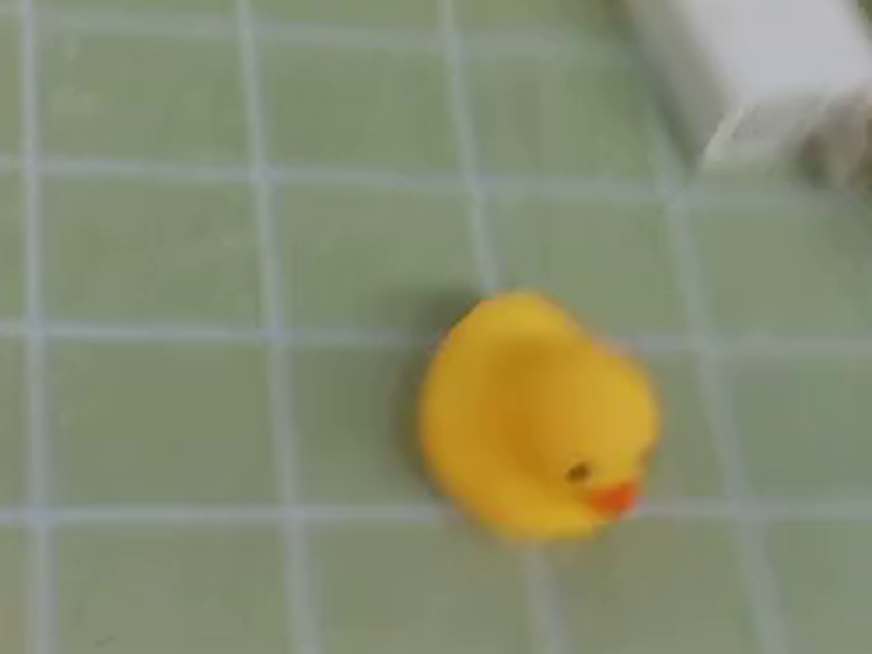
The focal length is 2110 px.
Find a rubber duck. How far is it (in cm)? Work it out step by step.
Pixel: (537, 421)
Edges: (436, 354), (637, 501)
Apparent size = √((637 − 436)² + (501 − 354)²) = 249 px
Real size ≈ 5.3 cm
Distance from the camera = focal length × real size ÷ apparent size = 2110 × 5.3 ÷ 249 = 44.9 cm
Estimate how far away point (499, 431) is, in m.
0.43
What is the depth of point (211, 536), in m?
0.42
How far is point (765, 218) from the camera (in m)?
0.51
